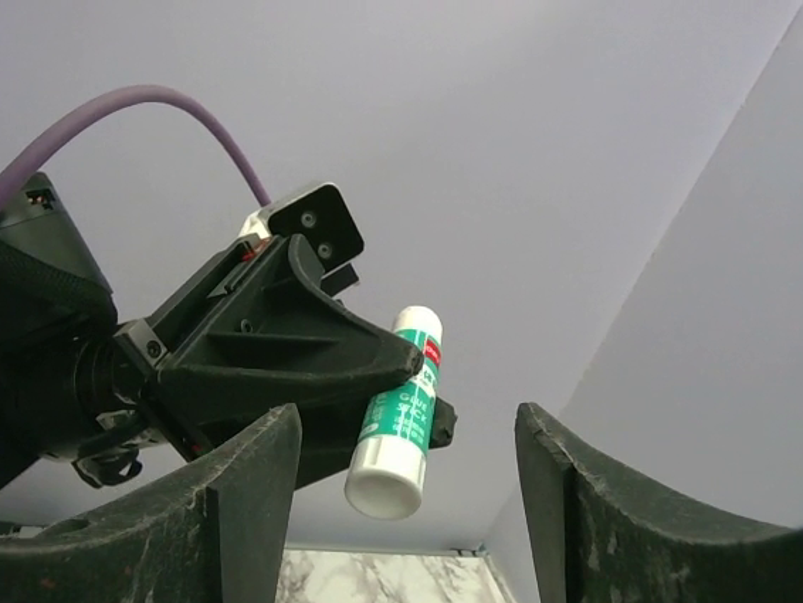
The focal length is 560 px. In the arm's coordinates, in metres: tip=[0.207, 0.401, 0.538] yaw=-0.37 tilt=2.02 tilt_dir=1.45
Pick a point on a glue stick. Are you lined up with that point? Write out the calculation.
Glue stick: pixel (385, 483)
Where the gripper would land, going straight down: (406, 417)
Gap right in the picture ≈ 0.000 m
Gap up in the picture ≈ -0.018 m
Picture right, in the arm's axes = (cos(yaw), sin(yaw)) = (cos(-0.37), sin(-0.37)) = (0.932, -0.362)
Picture up, in the arm's axes = (-sin(yaw), cos(yaw)) = (0.362, 0.932)
Move = gap right · picture right + gap up · picture up = 0.000 · (0.932, -0.362) + (-0.018) · (0.362, 0.932) = (-0.007, -0.017) m
Goal = tip + move = (0.207, 0.401) + (-0.007, -0.017) = (0.200, 0.384) m
Distance to move = √((-0.007)² + (-0.017)²) = 0.018 m
Lined up (within 0.02 m)? 0.018 < 0.02, so yes
